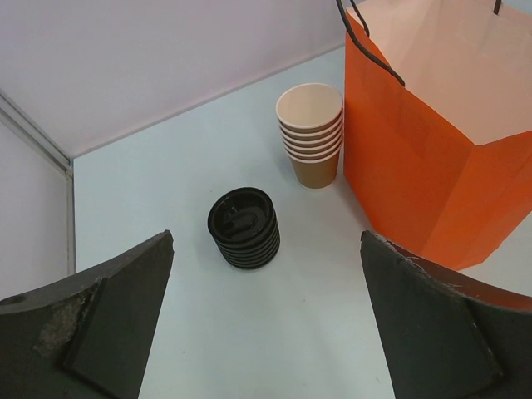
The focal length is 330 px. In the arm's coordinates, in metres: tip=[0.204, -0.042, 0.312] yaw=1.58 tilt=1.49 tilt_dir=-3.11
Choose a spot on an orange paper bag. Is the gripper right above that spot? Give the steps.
Orange paper bag: at (438, 161)
Where the gripper would land: (316, 356)
Gap right in the picture: about 0.120 m
Gap up in the picture: about 0.097 m
Picture right, in the arm's axes = (cos(yaw), sin(yaw)) = (cos(1.58), sin(1.58)) = (-0.009, 1.000)
Picture up, in the arm's axes = (-sin(yaw), cos(yaw)) = (-1.000, -0.009)
Move = gap right * picture right + gap up * picture up = 0.120 * (-0.009, 1.000) + 0.097 * (-1.000, -0.009) = (-0.098, 0.119) m
New position = tip + move = (0.204, -0.042) + (-0.098, 0.119) = (0.106, 0.077) m
Distance to move = sqrt((-0.098)^2 + 0.119^2) = 0.154 m
Lined up (within 0.02 m)? 0.154 >= 0.02, so no
